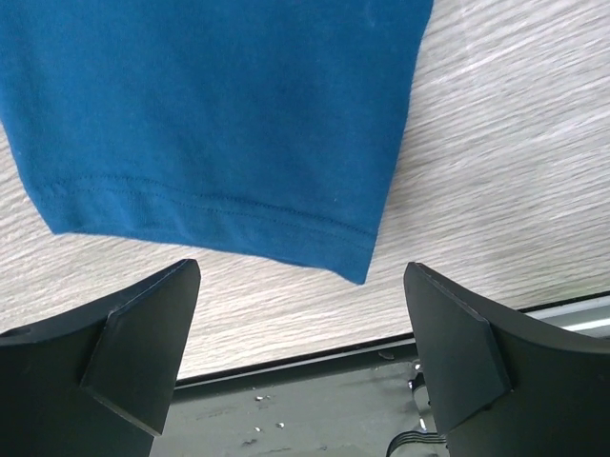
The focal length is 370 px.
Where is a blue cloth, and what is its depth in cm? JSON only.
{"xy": [233, 126], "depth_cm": 15.3}
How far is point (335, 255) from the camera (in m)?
0.172
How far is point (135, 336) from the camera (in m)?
0.096
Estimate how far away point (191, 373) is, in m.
0.231
